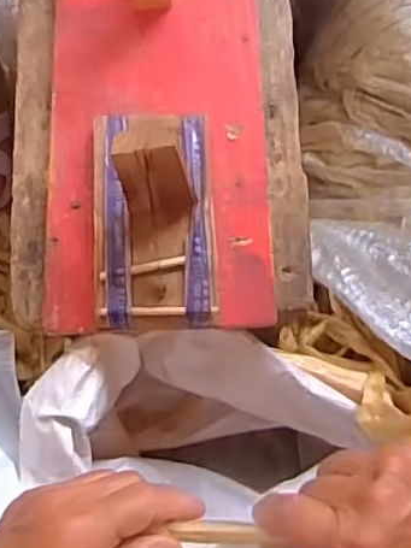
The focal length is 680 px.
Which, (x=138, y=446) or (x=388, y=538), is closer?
(x=388, y=538)

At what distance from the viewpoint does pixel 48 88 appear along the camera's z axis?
0.547 m

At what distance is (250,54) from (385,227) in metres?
0.242

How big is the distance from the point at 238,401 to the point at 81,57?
1.031ft

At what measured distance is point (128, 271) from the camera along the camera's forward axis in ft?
1.547

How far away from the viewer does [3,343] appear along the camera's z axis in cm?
67.7

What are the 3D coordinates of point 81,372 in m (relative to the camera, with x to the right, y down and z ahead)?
(-0.089, 0.070, 0.484)

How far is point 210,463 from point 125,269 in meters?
0.309

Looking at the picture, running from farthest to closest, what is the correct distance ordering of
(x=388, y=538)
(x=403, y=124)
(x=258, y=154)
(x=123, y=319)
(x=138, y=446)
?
(x=403, y=124)
(x=138, y=446)
(x=258, y=154)
(x=123, y=319)
(x=388, y=538)

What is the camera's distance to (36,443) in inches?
18.90

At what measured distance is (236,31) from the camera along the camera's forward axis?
54.5cm

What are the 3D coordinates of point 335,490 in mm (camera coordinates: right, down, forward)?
(64, 107, 341)

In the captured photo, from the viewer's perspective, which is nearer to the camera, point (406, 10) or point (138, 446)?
point (138, 446)

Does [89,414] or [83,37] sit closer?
[89,414]

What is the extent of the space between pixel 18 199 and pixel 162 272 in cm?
13.9

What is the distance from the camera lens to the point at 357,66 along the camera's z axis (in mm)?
807

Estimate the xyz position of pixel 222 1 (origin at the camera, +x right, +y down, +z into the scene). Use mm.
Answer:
(14, -227, 553)

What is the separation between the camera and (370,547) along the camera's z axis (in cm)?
31.6

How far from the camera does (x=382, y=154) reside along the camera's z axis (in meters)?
0.784

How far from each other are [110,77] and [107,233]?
0.452 feet

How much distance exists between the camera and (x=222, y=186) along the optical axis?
20.07 inches

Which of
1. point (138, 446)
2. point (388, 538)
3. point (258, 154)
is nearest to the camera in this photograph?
point (388, 538)
